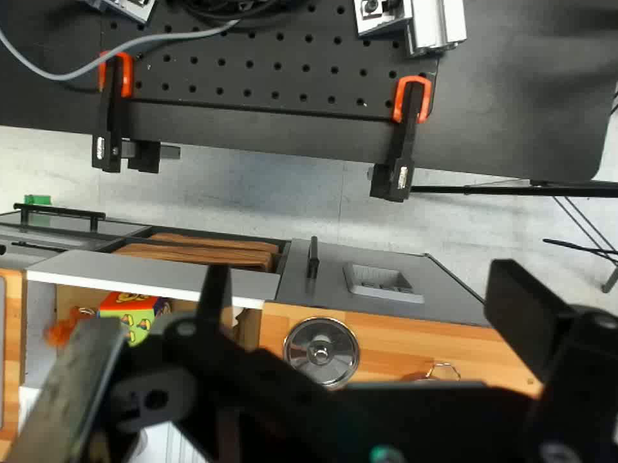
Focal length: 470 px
The distance from the camera to the surface at (517, 274) exceeds that to the surface at (223, 364) by 2.3 in.
The distance from the camera to the surface at (136, 47) is 17.0 in.
Looking through the camera, the surface at (304, 332) is about 23.0 in away.
Between the surface at (425, 184) and the surface at (304, 332), the distance is 29.1 in.
Measured point to point, the surface at (191, 308) and the surface at (606, 281) are 41.2 in apart.
Going straight from the surface at (136, 47) to the surface at (223, 364) covers 16.4 in.
The surface at (191, 308) appears at a camera distance of 26.1 in.
The distance between the lens and the surface at (425, 184) is 47.8 in.
